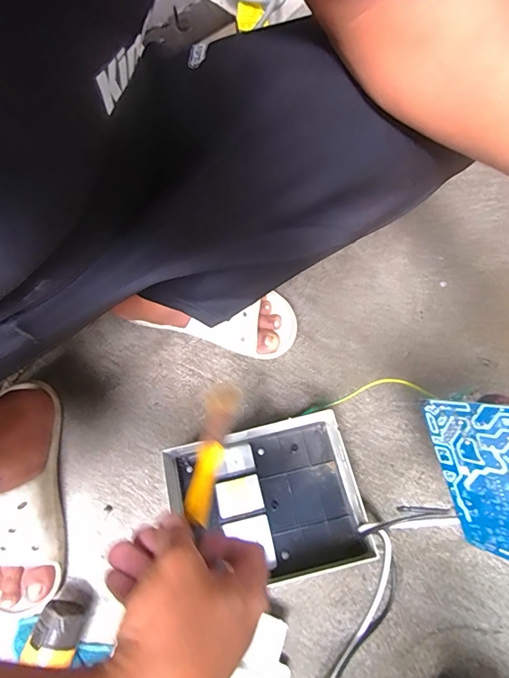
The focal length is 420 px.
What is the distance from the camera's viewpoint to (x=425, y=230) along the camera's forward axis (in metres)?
0.663

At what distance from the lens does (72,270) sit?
10.99 inches

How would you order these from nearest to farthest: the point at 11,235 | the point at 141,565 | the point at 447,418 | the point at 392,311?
the point at 11,235
the point at 141,565
the point at 447,418
the point at 392,311

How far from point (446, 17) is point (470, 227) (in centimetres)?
47.9

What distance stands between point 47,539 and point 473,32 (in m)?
0.603

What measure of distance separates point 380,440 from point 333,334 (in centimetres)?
16.1

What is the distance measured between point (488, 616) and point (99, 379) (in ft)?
1.839

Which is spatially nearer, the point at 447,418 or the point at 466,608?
the point at 447,418

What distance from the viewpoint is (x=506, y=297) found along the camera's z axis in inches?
24.07

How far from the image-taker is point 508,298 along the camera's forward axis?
2.006 ft

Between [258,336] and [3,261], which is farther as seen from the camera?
[258,336]

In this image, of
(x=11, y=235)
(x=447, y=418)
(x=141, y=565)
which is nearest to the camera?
(x=11, y=235)

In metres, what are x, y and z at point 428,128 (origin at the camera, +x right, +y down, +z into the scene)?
(0.118, -0.143, 0.282)

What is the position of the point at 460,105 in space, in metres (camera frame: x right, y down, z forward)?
(0.129, -0.147, 0.260)

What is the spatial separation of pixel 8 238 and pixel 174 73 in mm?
227

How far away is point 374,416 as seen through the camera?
553 millimetres

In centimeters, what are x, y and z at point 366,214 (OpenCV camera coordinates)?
(9.5, -10.6, 35.2)

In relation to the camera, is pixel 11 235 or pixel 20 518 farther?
pixel 20 518

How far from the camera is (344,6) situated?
0.261 m

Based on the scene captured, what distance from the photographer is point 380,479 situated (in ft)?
1.716

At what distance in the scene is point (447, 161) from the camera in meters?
0.338

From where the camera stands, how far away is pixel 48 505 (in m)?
0.502

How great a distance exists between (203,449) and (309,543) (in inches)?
8.39
